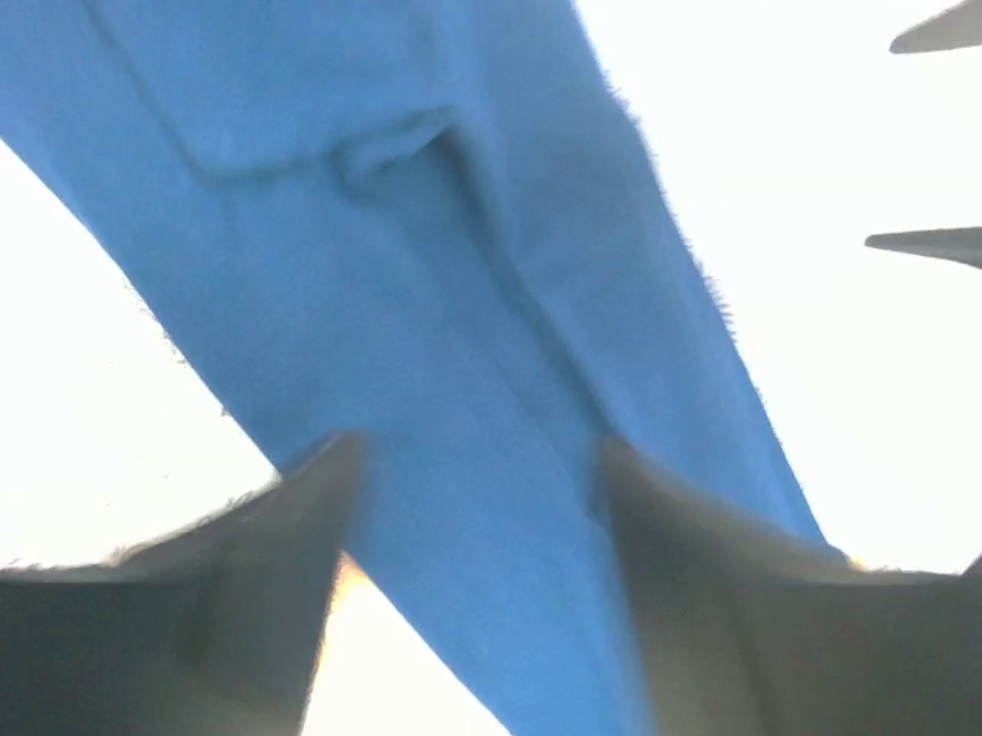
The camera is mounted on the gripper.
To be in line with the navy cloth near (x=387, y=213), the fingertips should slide 0.033 m to the left.
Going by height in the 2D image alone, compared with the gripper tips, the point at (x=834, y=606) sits lower.
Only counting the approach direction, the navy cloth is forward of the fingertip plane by 0.104 m.
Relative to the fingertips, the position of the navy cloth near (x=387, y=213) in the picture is higher.
